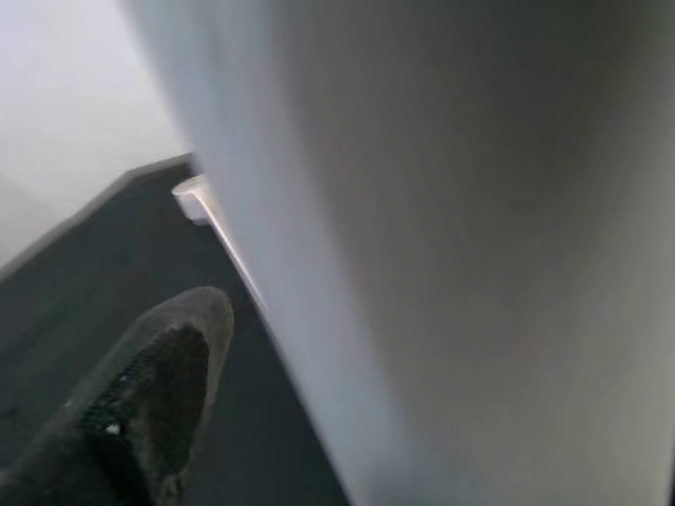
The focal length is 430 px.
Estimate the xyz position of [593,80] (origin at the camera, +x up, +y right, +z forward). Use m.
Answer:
(0.044, 0.067, 0.112)

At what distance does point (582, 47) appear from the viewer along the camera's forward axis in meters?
0.097

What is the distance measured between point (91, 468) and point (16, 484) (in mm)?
12

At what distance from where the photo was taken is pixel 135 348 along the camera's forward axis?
0.072 meters

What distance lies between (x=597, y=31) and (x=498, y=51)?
30 mm

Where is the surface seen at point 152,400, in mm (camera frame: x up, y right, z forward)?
(-24, -29, 67)

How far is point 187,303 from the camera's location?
87 millimetres

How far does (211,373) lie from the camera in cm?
8.3

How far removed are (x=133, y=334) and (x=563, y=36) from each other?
10.9 cm

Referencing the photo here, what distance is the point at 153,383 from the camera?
68 mm

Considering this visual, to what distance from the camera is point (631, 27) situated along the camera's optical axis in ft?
0.363

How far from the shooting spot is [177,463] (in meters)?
0.068

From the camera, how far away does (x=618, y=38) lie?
107mm

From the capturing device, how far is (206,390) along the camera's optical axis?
81 mm

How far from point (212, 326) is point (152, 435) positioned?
0.025m

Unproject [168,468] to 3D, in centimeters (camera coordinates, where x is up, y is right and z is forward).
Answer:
(-3.4, -2.6, 6.6)
